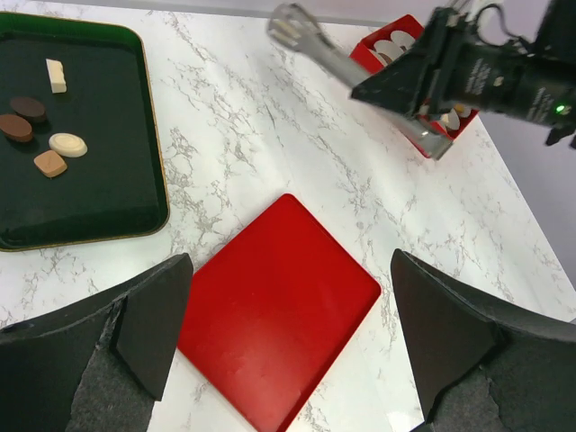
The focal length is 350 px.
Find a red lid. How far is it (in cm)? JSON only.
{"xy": [281, 299], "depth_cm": 45.2}
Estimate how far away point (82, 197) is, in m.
0.41
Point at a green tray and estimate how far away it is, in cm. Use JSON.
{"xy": [109, 195], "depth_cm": 42.0}
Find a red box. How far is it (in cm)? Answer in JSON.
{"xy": [407, 22], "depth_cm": 72.6}
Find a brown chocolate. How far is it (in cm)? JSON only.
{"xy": [14, 126], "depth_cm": 38.9}
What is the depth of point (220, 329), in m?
0.41
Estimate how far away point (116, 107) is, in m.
0.47
